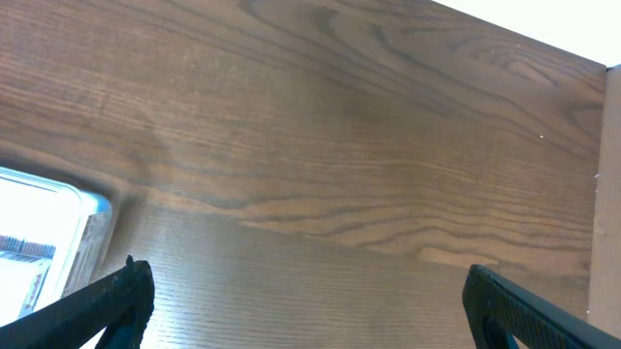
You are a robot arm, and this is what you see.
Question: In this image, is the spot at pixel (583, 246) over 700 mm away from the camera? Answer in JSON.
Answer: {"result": false}

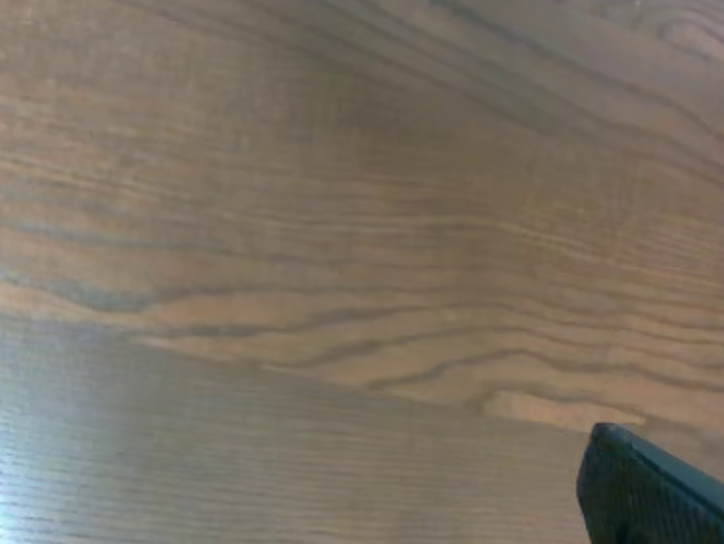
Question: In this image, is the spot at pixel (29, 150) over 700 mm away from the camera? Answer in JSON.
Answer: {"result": false}

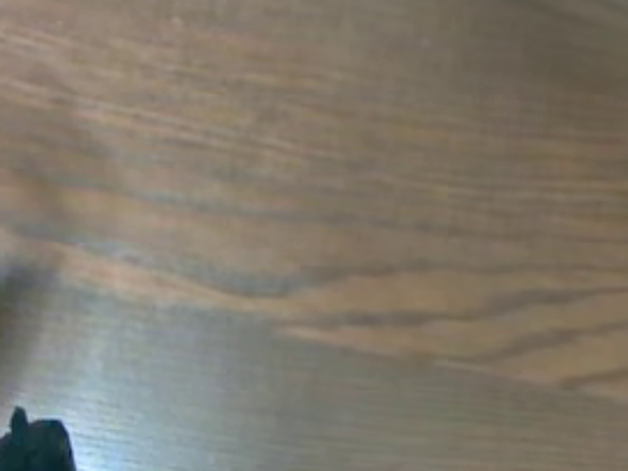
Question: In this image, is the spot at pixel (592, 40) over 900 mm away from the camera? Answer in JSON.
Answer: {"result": false}

